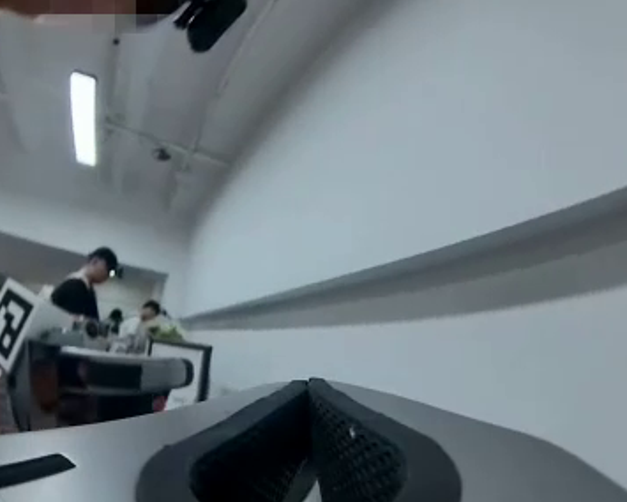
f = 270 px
What is the depth separation between the spot at pixel 387,64 and the spot at pixel 168,149, the farther of the two? Report lengths in m. Answer: 1.38 meters
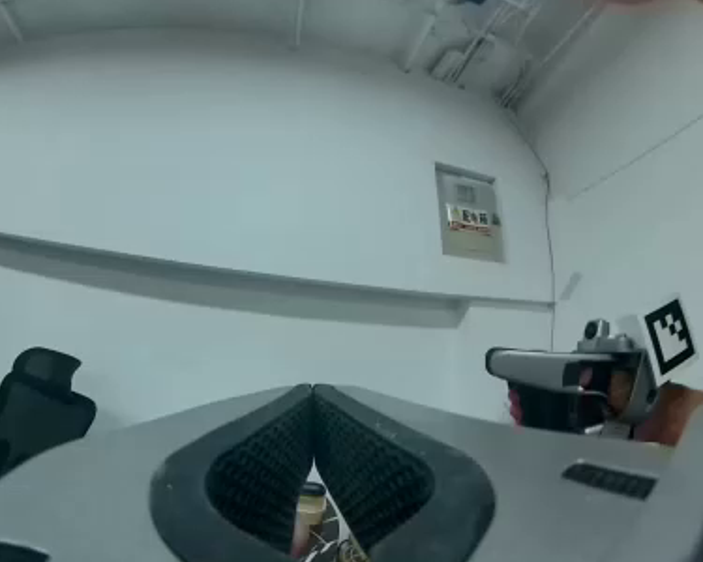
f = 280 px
What is the depth separation between the spot at pixel 321,27 and the spot at pixel 522,103, the farther of the two? Report lengths in m. Answer: 0.45 meters
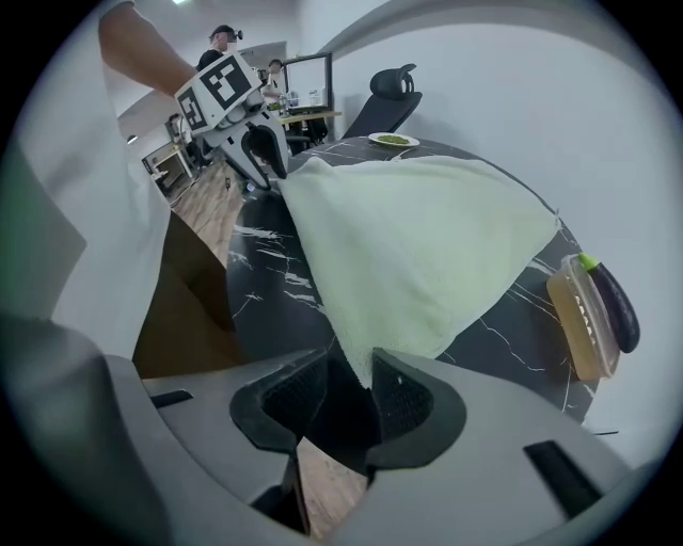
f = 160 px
What is the depth separation between the spot at pixel 490,251 and the spot at pixel 282,164, the farther of the two? Report lengths in m. Answer: 0.07 meters
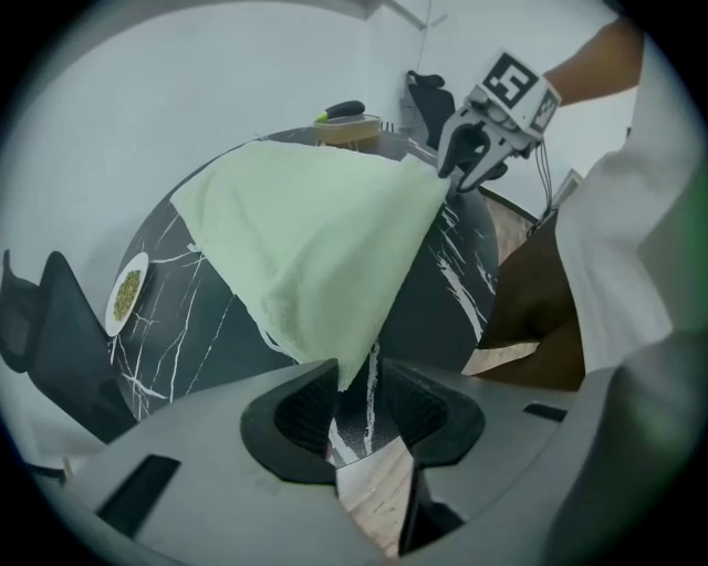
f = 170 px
What is the depth separation between the spot at pixel 277,282 and the spot at pixel 410,143, the farther of the two? Report lengths in m. Answer: 0.20 meters
